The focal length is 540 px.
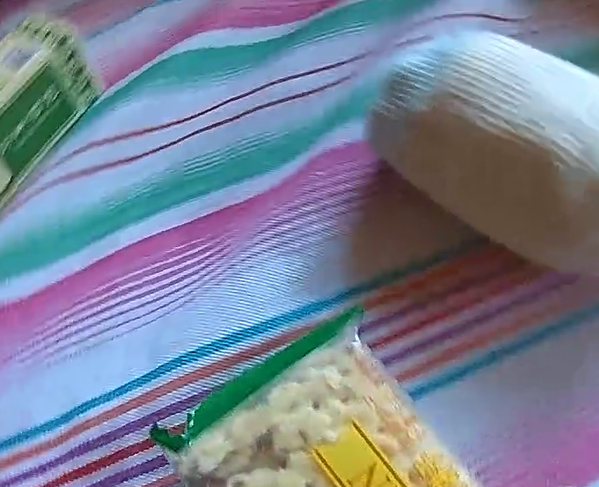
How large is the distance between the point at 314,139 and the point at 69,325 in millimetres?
85

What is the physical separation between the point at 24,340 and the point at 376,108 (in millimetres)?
112

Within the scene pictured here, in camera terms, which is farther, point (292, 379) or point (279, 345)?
point (279, 345)

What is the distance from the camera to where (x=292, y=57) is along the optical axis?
0.562 ft

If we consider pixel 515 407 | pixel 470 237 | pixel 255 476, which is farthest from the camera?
pixel 470 237

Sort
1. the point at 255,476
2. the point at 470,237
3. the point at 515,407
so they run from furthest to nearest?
the point at 470,237, the point at 515,407, the point at 255,476

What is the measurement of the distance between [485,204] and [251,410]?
69mm

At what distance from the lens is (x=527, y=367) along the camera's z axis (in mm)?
120

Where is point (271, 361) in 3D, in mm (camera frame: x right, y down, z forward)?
(-6, 25, 113)

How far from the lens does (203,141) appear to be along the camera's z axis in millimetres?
159

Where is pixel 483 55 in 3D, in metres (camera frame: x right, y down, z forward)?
(0.041, -0.046, 0.116)

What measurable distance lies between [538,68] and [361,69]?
0.062 meters

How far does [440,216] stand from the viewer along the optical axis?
140mm

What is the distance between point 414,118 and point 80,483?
0.390 ft

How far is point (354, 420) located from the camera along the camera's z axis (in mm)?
96

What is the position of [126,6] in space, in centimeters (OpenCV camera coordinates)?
(-7.4, -10.0, 19.9)

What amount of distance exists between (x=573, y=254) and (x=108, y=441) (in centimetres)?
12.2

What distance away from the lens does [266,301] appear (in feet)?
0.436

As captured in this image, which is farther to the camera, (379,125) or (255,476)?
(379,125)

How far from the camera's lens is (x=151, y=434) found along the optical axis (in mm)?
116

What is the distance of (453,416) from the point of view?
117mm

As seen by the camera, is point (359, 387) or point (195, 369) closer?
point (359, 387)

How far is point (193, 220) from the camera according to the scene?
0.480 feet
